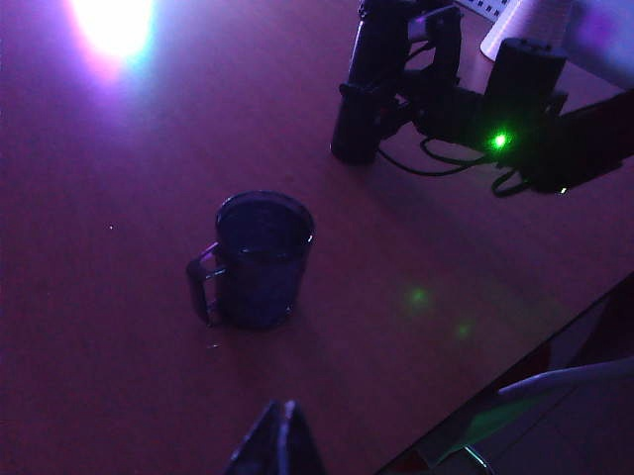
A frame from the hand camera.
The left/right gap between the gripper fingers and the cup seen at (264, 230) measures 4.5 cm left.
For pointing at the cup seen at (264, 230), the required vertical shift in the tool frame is down.
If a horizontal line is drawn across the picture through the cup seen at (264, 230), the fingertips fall below it.
